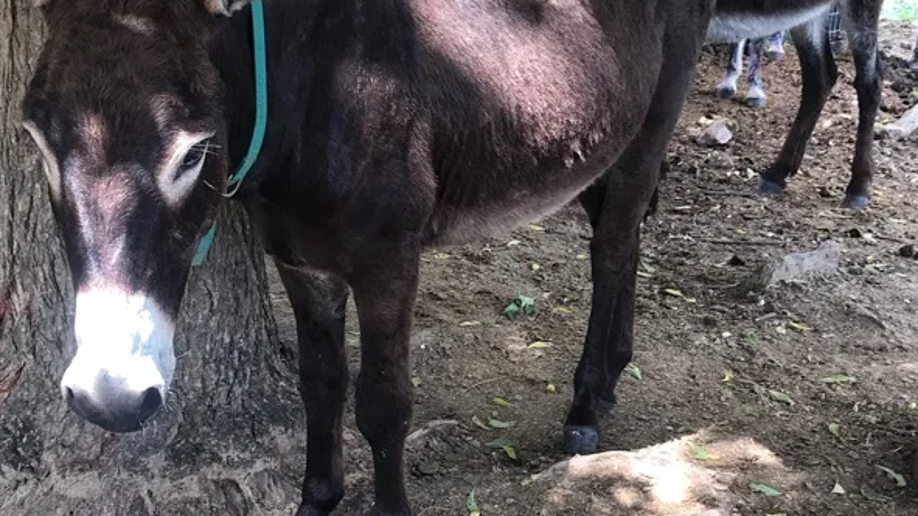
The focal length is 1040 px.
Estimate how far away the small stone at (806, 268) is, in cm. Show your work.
Edges: (761, 280), (842, 255)
True size ~ 39.4 cm
Apparent size = sqrt((842 - 761)**2 + (280 - 255)**2) = 85 px
Depth = focal length * true size / apparent size = 1040 * 39.4 / 85 = 482.1 cm
